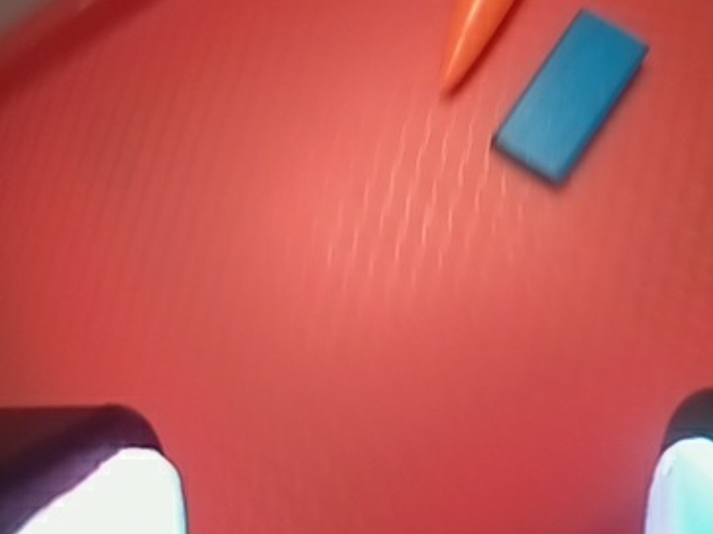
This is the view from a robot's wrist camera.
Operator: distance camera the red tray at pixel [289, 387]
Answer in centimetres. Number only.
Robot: 25
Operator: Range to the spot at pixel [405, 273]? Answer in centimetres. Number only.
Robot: 25
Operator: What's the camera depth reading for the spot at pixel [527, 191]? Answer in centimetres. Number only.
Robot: 24
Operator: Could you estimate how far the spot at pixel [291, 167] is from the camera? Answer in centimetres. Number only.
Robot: 26
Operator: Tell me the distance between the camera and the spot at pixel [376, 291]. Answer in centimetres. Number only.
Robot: 25
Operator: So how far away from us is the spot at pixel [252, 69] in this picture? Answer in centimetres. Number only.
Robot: 26
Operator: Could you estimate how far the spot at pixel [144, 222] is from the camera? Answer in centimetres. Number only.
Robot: 27
